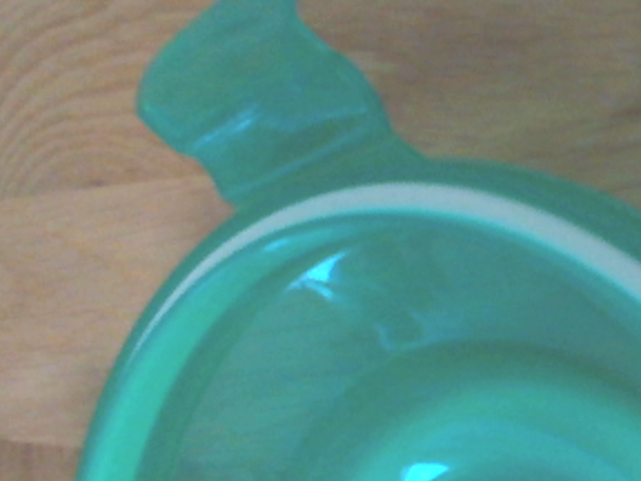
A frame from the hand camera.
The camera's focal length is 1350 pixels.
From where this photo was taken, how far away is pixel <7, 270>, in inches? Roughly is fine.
Approx. 11in
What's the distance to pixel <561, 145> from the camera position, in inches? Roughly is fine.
Approx. 7in
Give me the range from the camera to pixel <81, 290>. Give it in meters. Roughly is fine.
Approx. 0.26m
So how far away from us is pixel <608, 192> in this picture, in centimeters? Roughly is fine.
Approx. 17cm
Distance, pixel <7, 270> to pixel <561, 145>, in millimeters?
Approx. 147mm
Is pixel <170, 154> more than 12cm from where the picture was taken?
Yes
